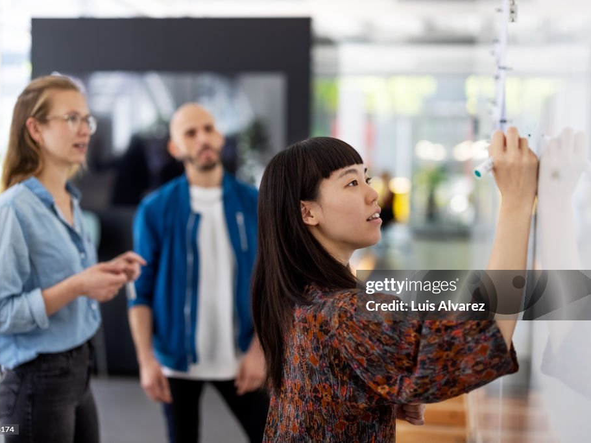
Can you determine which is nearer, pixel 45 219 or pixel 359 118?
pixel 45 219

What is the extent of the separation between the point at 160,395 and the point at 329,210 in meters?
1.65

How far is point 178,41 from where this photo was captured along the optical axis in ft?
16.9

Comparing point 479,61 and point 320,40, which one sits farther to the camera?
point 320,40

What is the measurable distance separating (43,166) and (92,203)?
3.34 m

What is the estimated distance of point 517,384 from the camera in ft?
6.82

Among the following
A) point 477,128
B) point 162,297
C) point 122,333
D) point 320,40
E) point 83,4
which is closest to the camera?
point 162,297

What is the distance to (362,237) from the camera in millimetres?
1344

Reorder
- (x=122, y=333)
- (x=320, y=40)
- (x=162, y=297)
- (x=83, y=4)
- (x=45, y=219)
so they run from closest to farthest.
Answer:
1. (x=45, y=219)
2. (x=162, y=297)
3. (x=122, y=333)
4. (x=83, y=4)
5. (x=320, y=40)

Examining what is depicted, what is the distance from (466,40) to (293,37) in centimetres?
858

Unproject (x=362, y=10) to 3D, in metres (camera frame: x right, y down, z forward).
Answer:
(0.95, -2.97, 9.82)

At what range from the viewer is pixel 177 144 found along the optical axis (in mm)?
3026

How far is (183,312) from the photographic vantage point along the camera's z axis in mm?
2720

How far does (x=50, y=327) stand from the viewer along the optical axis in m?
2.01

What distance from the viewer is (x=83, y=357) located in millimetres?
2080

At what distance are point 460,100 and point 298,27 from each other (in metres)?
9.94

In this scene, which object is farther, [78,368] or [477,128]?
[477,128]

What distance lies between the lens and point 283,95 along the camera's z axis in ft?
16.8

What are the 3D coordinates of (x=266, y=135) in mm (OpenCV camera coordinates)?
(-216, -634, 5167)

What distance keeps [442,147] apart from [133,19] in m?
10.4

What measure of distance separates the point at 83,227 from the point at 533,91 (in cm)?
144

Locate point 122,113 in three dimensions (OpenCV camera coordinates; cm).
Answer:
(-132, -82, 530)

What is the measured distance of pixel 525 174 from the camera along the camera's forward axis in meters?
1.27
